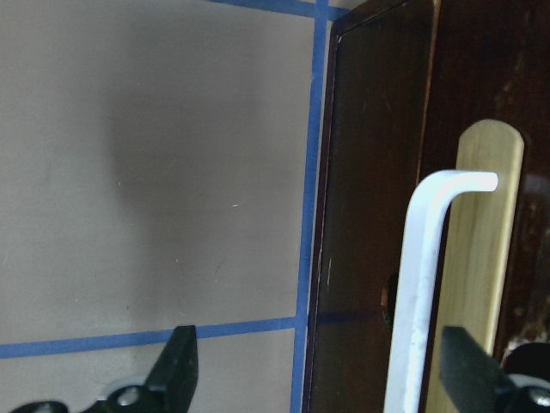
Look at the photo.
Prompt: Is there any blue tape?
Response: Yes, there are strips of blue tape on the pale surface.

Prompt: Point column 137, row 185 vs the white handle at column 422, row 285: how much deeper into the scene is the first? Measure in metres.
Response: 0.124 m

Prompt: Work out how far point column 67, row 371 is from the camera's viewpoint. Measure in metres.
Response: 0.292 m

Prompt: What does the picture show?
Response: A robot gripper's fingers are near a dark wooden door or panel with a white curved handle, next to a pale surface marked with blue tape.

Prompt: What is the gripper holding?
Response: The gripper doesn't appear to be holding anything; its fingers are open.

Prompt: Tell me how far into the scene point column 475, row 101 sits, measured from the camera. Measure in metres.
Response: 0.176 m

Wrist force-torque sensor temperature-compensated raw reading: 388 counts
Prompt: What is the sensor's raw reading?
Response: The raw reading is 388 counts.

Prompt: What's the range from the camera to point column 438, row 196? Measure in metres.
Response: 0.158 m

